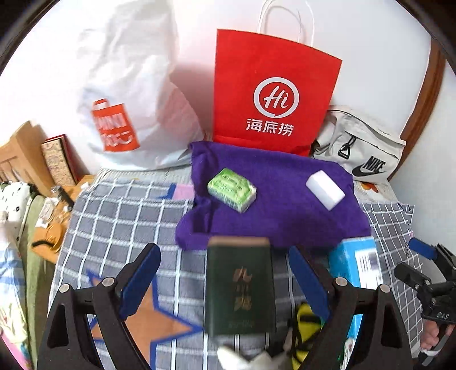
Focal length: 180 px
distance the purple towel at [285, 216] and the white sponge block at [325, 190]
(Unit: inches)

4.3

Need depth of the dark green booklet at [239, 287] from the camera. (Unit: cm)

17.3

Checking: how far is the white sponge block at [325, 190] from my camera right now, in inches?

12.4

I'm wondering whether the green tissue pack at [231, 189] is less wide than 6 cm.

no

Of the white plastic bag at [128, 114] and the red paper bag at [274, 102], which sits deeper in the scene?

red paper bag

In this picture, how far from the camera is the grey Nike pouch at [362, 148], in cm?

31.9

